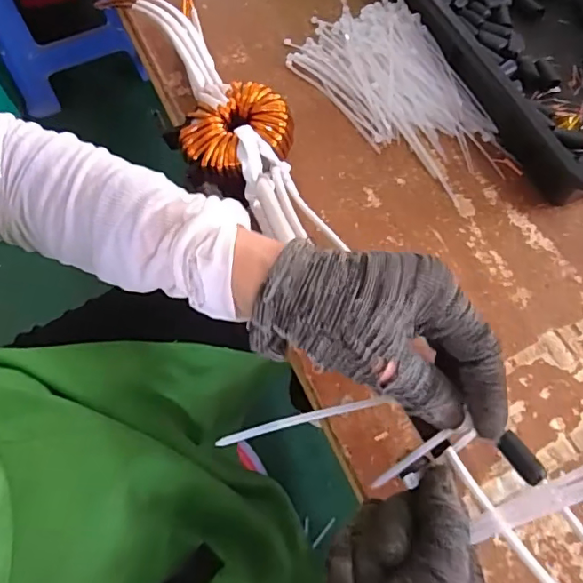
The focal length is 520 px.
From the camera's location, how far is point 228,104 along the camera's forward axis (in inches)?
16.37

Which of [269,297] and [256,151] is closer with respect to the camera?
[269,297]

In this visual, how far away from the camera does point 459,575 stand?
0.874 ft

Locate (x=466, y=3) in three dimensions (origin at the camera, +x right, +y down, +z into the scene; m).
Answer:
(0.188, -0.311, 0.508)

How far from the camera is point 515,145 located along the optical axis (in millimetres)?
427

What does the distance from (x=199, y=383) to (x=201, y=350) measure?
3.1 cm

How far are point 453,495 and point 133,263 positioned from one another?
0.208 metres

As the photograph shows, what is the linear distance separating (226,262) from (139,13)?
1.280 ft

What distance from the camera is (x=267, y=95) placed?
1.363ft

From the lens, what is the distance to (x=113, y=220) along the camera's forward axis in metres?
0.294

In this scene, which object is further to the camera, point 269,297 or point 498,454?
point 498,454

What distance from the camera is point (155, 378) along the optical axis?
19.46 inches

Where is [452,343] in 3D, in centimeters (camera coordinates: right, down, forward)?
(7.7, 2.1, 25.7)

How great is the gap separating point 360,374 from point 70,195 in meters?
0.191

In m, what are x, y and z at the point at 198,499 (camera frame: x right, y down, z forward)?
(-0.087, 0.186, 0.542)

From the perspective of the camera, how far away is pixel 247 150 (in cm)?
39.7

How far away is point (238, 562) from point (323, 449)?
53.0 centimetres

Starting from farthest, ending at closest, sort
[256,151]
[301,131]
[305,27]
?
1. [305,27]
2. [301,131]
3. [256,151]

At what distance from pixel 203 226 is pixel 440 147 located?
27.4 centimetres

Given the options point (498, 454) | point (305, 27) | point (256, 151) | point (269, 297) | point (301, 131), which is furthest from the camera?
point (305, 27)

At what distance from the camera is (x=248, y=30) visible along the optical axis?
52.0cm

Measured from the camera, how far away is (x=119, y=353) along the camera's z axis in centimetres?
49.2
